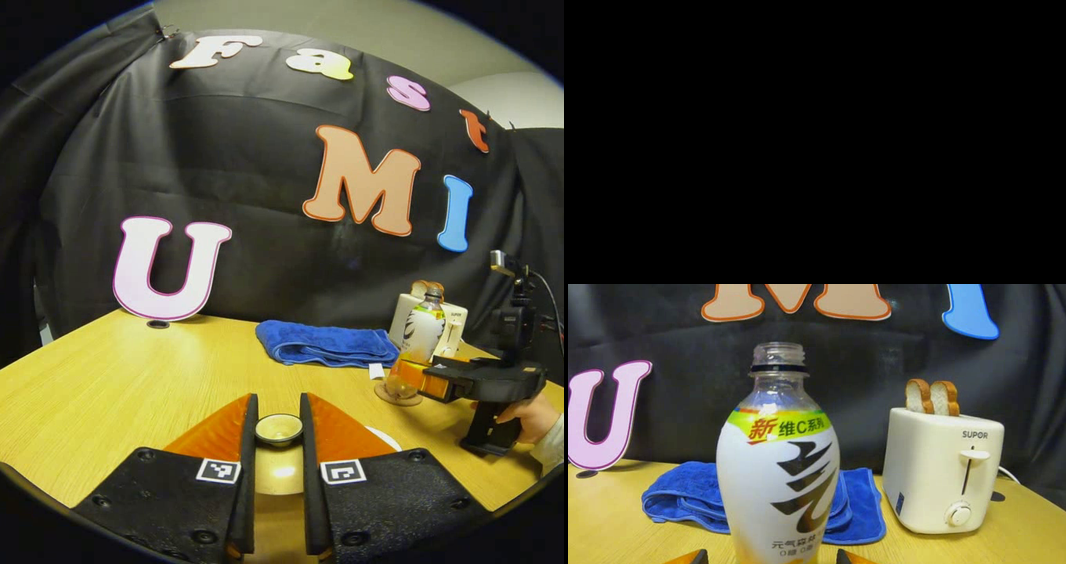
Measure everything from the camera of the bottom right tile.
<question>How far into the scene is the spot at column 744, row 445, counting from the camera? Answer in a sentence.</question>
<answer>It's about 9.3 cm away.</answer>
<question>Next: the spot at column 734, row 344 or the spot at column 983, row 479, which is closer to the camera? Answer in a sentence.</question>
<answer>The closer one is the spot at column 983, row 479.</answer>
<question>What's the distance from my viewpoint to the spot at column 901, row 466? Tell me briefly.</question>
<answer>32.7 cm from the camera.</answer>
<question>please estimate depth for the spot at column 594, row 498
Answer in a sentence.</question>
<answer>That's 28.1 cm.</answer>
